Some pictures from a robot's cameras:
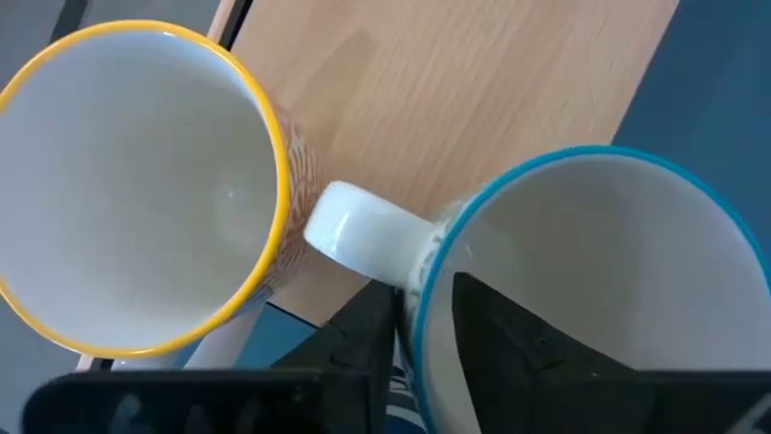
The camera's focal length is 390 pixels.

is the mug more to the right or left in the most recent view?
right

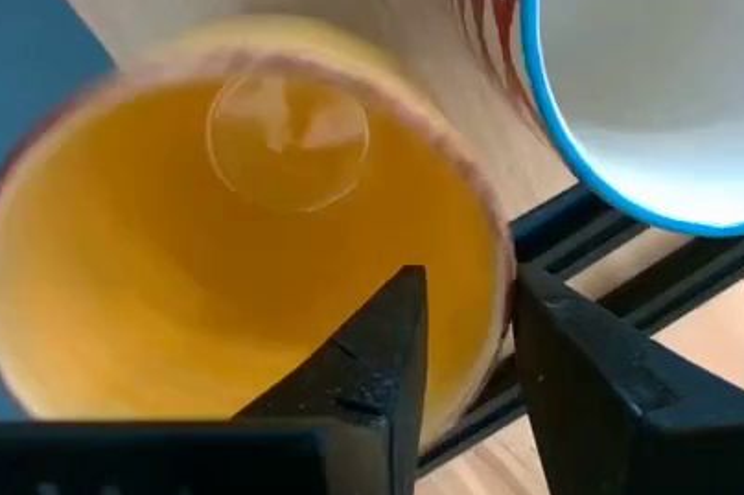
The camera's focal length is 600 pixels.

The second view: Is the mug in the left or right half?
left

